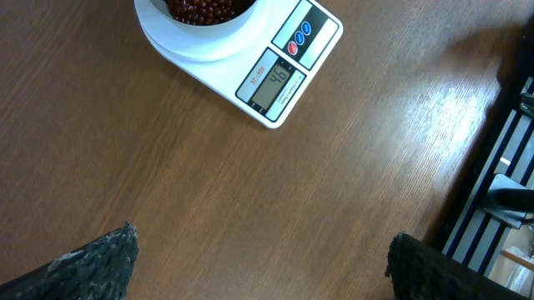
Input: The gripper must shift which way to line up with the scale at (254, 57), left or right?
Output: Should be left.
Input: How much reach is still needed along the approach axis to get level with the scale?
Output: About 24.8 centimetres, forward only.
